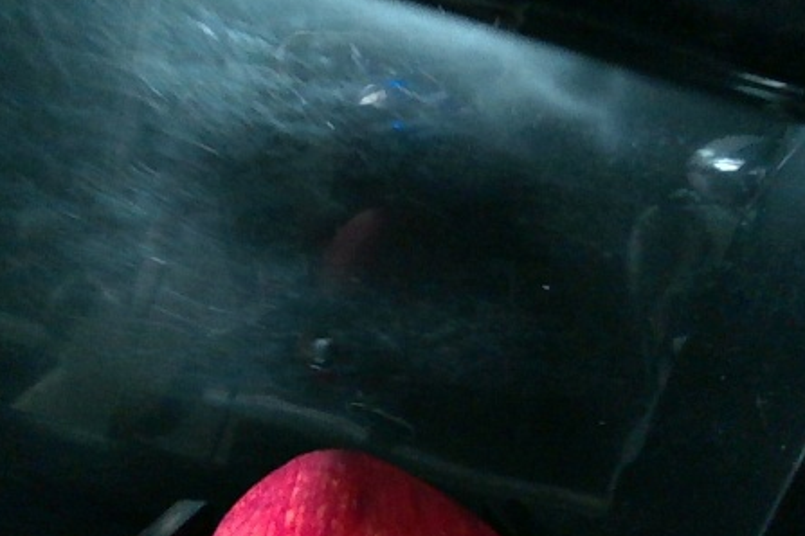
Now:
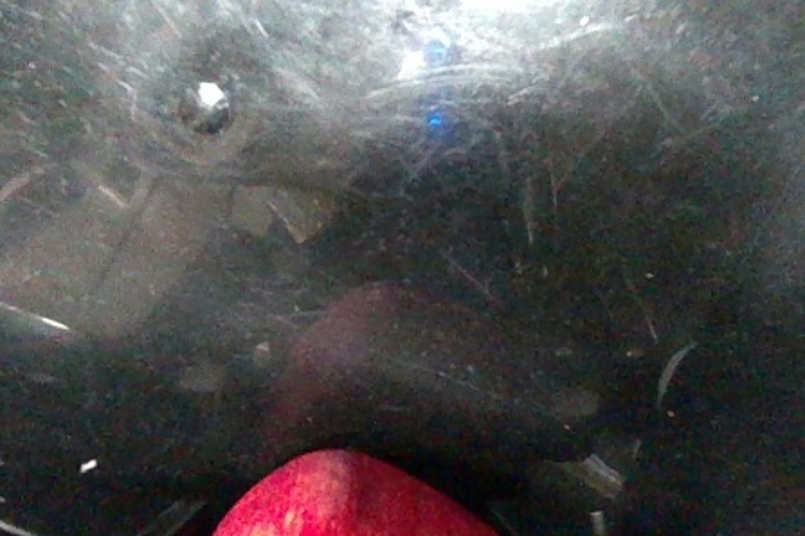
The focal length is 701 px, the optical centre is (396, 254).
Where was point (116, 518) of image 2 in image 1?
out of view
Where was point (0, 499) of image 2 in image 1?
out of view
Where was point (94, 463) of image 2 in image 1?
out of view
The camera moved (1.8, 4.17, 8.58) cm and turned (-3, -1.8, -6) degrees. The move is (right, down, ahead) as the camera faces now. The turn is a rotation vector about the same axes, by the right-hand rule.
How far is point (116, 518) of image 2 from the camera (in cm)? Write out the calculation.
Same point in image 1: out of view, so can't triangulate
Depth ≈ 15.9 cm
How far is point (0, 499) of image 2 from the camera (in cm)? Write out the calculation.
Same point in image 1: out of view, so can't triangulate
Depth ≈ 16.1 cm
